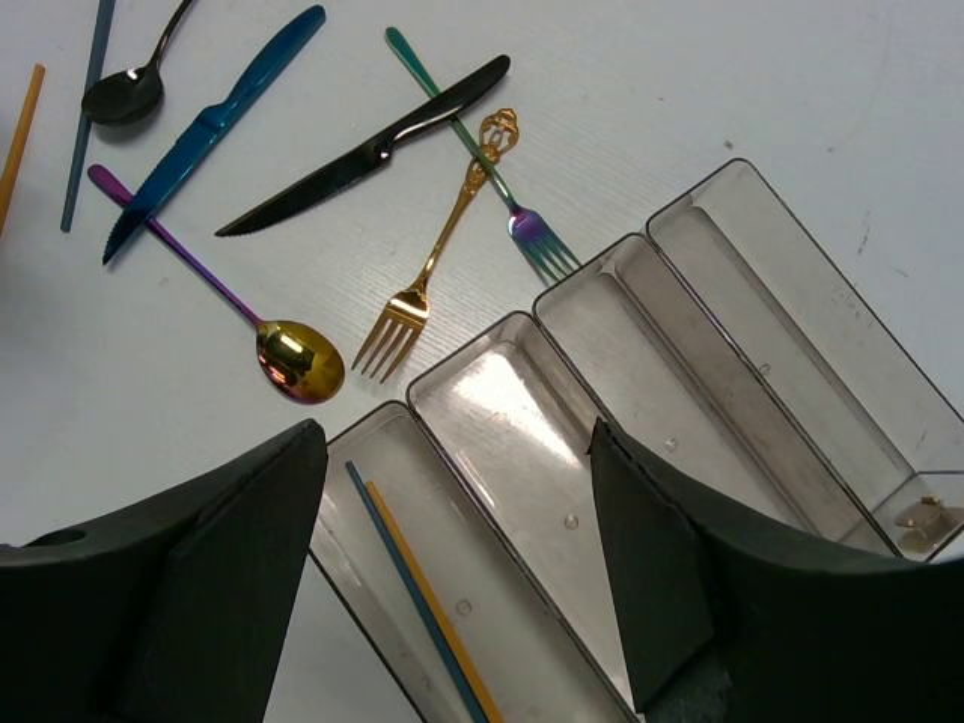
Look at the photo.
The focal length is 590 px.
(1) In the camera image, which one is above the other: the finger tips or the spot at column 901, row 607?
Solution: The finger tips
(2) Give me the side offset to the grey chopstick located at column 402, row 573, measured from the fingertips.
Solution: Left by 3.9 cm
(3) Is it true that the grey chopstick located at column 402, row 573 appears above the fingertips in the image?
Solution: No
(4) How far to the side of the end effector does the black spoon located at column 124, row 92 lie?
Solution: Left by 21.4 cm
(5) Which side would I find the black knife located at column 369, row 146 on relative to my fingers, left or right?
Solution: Left
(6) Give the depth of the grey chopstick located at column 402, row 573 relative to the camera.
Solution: 33.3 cm
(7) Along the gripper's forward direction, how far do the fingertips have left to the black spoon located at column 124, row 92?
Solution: 27.3 cm
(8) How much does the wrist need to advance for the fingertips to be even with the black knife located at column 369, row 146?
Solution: 26.3 cm
